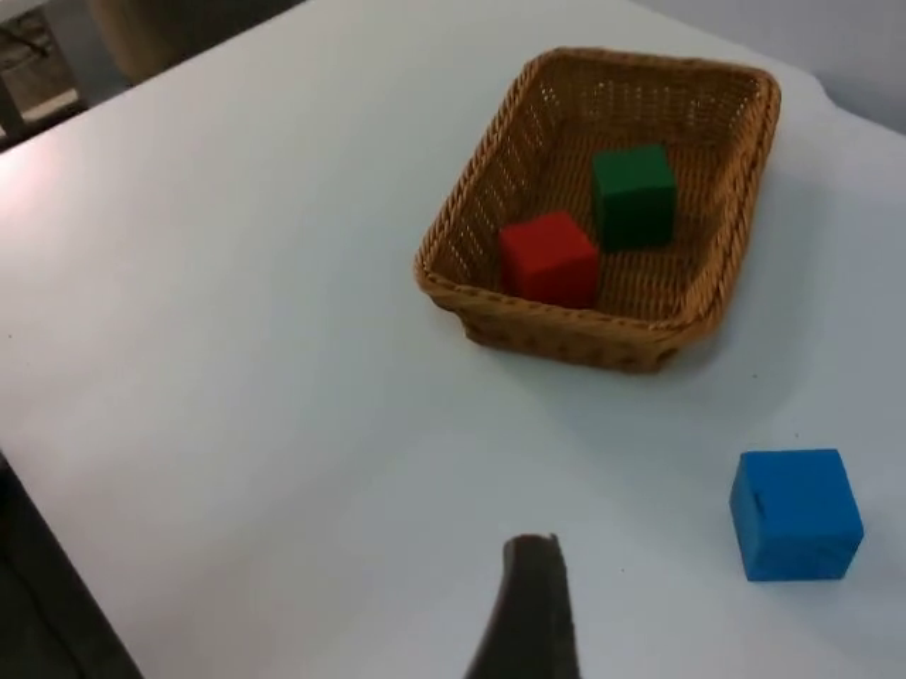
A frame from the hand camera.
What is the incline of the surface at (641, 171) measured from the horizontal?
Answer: 1 deg
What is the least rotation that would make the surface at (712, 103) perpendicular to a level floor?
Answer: 16 deg
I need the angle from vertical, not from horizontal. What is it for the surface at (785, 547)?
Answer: 2 deg
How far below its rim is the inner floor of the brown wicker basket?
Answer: 5.6cm
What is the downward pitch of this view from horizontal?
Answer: 48 deg
